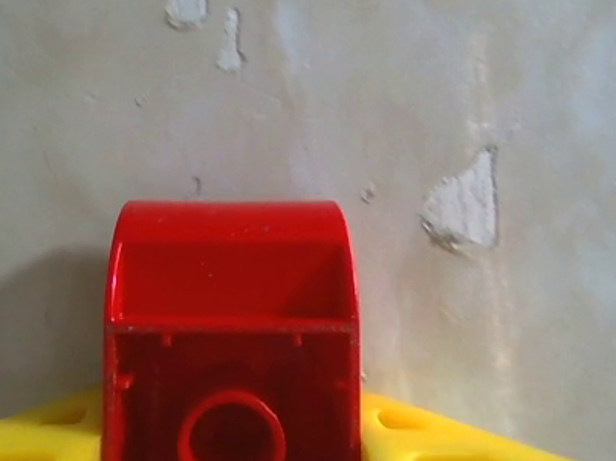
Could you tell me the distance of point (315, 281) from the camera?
7.9 centimetres

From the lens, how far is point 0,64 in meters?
0.092

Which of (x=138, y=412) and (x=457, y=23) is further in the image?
(x=457, y=23)

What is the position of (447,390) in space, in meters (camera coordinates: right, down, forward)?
(0.022, 0.026, 0.103)

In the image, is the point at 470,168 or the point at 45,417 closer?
the point at 45,417

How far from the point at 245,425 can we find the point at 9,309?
0.044 m

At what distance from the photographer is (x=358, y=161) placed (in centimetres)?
10.1

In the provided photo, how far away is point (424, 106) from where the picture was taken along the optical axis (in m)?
0.103

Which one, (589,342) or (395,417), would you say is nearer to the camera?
(395,417)

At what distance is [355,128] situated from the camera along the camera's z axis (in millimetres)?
101

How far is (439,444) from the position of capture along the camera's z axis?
0.077 meters

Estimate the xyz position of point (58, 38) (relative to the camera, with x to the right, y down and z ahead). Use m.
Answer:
(-0.041, -0.032, 0.094)

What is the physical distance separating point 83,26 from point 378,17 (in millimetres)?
49

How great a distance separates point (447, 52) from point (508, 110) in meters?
0.014

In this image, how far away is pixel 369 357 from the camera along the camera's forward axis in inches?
3.97

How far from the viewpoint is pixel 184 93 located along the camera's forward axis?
97 mm

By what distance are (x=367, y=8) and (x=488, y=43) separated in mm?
21
